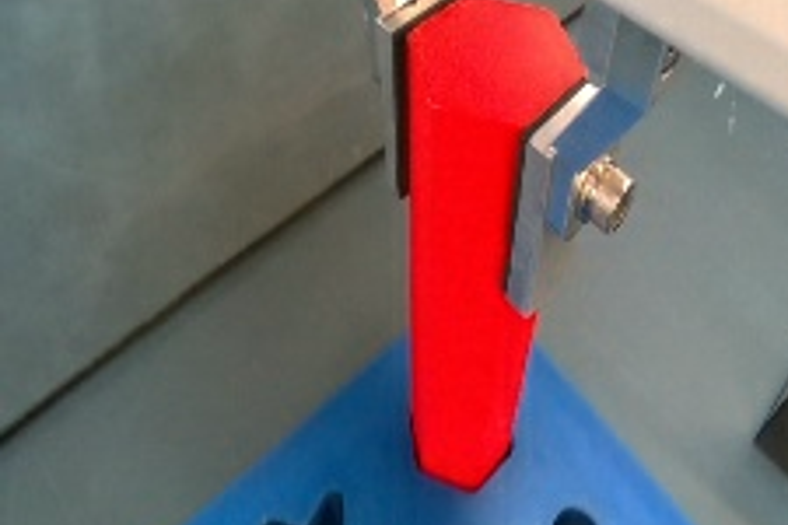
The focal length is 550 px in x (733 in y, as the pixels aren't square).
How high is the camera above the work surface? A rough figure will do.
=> 0.24 m
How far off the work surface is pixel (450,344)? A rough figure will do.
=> 0.11 m
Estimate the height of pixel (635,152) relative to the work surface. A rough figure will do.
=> 0.00 m
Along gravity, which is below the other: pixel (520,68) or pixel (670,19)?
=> pixel (520,68)
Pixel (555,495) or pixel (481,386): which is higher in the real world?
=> pixel (481,386)
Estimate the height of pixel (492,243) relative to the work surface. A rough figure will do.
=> 0.15 m
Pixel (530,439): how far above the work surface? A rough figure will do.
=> 0.05 m
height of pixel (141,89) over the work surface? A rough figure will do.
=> 0.07 m
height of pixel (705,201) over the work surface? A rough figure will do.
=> 0.00 m
